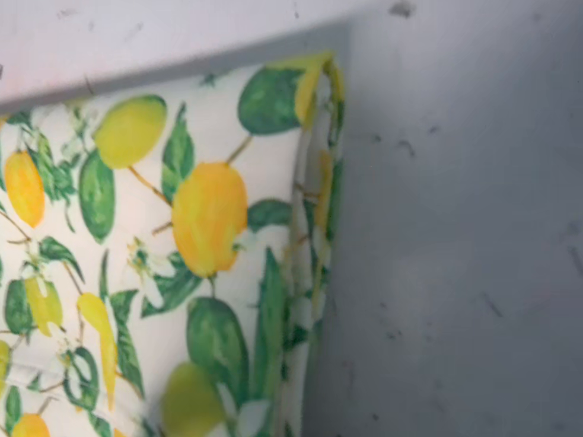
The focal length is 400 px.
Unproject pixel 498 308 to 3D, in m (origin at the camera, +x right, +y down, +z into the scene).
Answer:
(0.037, 0.016, 0.085)

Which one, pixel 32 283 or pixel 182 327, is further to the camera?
pixel 32 283

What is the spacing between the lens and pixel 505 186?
87 millimetres

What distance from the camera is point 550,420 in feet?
0.266

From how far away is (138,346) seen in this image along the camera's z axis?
0.293ft

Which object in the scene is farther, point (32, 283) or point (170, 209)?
point (32, 283)

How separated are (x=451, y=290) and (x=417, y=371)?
0.017 metres

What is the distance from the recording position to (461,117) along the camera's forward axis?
0.297 feet

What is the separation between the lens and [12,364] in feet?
0.420

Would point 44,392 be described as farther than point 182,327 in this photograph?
Yes

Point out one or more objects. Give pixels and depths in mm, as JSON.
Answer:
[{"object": "skirt", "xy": [51, 261], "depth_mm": 115}]

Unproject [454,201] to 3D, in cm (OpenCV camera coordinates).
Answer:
(3.1, -0.3, 8.9)

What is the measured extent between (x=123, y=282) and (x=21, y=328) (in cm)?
6.7

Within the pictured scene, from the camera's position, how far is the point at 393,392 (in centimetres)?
9.0

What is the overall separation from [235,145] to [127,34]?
0.075 meters

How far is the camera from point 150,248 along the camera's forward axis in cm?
9.1

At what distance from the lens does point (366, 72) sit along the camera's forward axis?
9.8 cm
